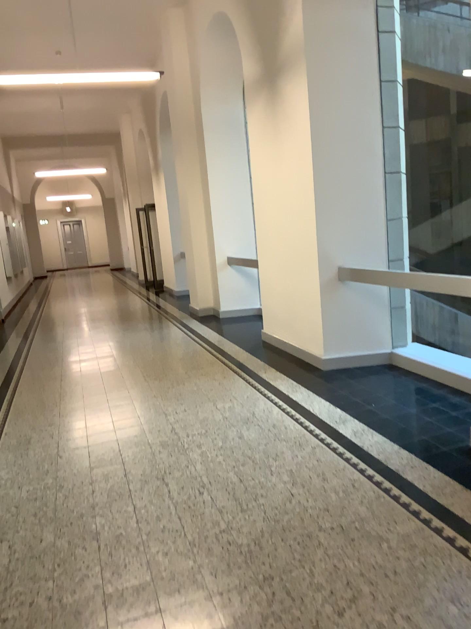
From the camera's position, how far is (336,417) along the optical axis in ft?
12.3

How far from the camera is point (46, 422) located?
167 inches

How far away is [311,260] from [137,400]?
199cm

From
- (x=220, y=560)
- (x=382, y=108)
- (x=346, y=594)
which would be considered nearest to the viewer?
(x=346, y=594)

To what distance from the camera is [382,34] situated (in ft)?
14.5

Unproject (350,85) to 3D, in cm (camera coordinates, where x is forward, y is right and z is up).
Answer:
(452, 99, 196)

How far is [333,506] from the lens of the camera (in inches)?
103

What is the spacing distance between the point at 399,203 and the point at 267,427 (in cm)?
243

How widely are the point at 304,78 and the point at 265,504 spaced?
3563 millimetres

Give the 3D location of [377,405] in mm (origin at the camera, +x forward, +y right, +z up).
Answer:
(3902, 1055, -691)

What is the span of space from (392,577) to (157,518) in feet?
3.85

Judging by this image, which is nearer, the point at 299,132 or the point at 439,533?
the point at 439,533

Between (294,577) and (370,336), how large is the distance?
3.08 m

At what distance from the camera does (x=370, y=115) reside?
455 centimetres

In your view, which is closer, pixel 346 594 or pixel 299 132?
pixel 346 594

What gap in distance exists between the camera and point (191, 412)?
4117 mm

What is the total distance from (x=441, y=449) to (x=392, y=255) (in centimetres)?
217

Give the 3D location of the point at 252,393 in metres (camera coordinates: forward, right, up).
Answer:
(4.47, 0.14, -0.69)

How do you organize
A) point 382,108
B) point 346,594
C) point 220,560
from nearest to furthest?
point 346,594, point 220,560, point 382,108

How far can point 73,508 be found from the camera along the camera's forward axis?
2.84 metres

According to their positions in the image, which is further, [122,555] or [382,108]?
[382,108]

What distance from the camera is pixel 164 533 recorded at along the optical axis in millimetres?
2514

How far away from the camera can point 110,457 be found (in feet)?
11.3
